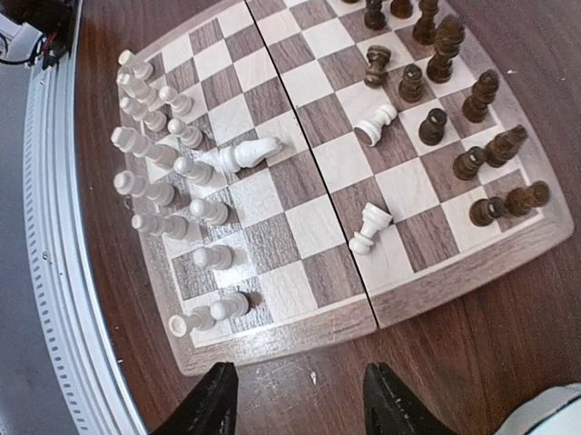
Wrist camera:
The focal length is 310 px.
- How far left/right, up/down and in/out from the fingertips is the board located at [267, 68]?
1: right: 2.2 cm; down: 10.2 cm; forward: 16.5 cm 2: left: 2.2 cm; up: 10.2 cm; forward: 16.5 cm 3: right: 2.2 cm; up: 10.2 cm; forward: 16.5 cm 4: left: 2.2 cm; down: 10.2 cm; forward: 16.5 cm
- 2
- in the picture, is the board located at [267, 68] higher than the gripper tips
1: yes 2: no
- 1
